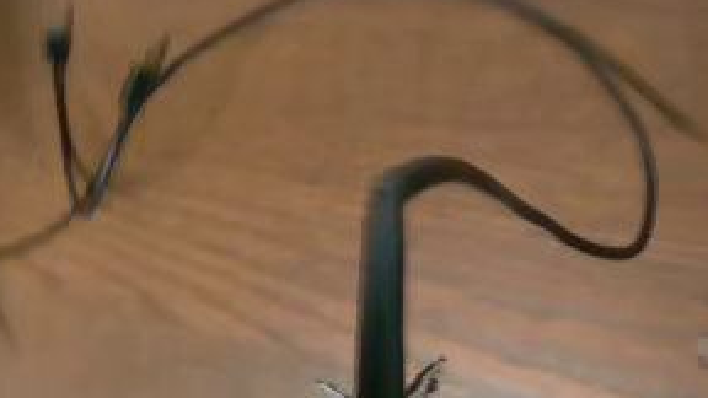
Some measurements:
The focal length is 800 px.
Q: Give an estimate of the distance between pixel (625, 251) and pixel (561, 47).
[a] 1 inch
[b] 4 inches
[c] 2 inches
[d] 8 inches
A: [b]
Q: Along the optical axis, what's the offset from pixel (347, 330) to pixel (67, 217)?
[a] 6 inches
[b] 2 inches
[c] 11 inches
[d] 4 inches
A: [d]
Q: Judging from the image, how far is pixel (229, 300) from pixel (126, 227)?
[a] 3 inches
[b] 11 inches
[c] 6 inches
A: [a]
Q: Can you tell how far pixel (126, 227) is from the camera?
[a] 19 inches
[b] 39 inches
A: [a]
Q: Estimate the distance between the camera and pixel (561, 47).
[a] 15 inches
[b] 7 inches
[c] 10 inches
[d] 4 inches
A: [a]
Q: Tell me the distance from the viewpoint to pixel (222, 296).
[a] 5 inches
[b] 18 inches
[c] 8 inches
[d] 12 inches
A: [b]
Q: Which would the camera see as farther away: pixel (229, 300) or pixel (625, 251)?
[a] pixel (625, 251)
[b] pixel (229, 300)
A: [b]
